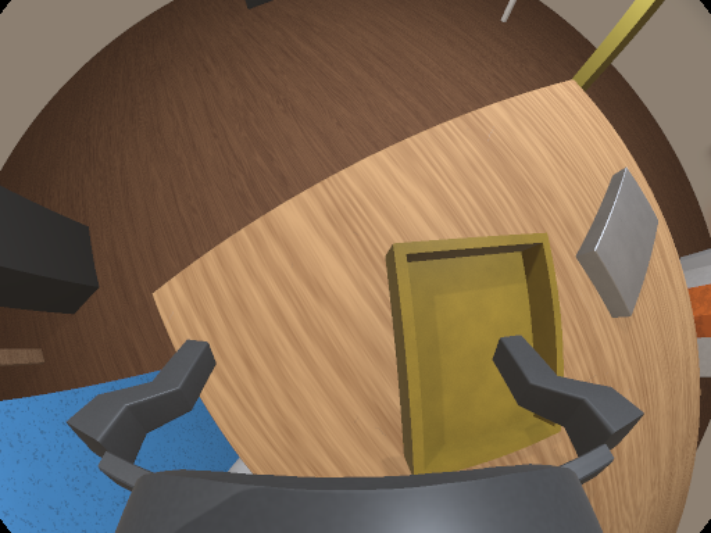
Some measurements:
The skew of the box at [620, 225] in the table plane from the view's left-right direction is 42°.
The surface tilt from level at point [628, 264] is 0°.
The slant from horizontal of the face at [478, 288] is 0°.
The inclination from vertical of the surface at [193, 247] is 90°.
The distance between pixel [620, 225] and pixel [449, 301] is 20.4 centimeters.
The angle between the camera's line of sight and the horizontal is 80°.
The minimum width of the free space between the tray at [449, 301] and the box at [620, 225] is 6.5 centimeters.
